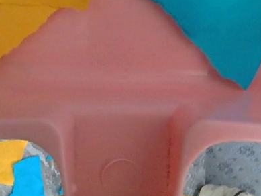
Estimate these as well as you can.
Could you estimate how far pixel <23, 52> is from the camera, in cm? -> Approximately 7.5 cm.
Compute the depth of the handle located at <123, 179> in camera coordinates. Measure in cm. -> Approximately 5.8 cm.
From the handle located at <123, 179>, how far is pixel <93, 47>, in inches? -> Approximately 1.5 in.
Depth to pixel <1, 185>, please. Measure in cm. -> Approximately 33.3 cm.
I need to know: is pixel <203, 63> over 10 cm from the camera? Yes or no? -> No.
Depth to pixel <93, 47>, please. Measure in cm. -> Approximately 7.6 cm.
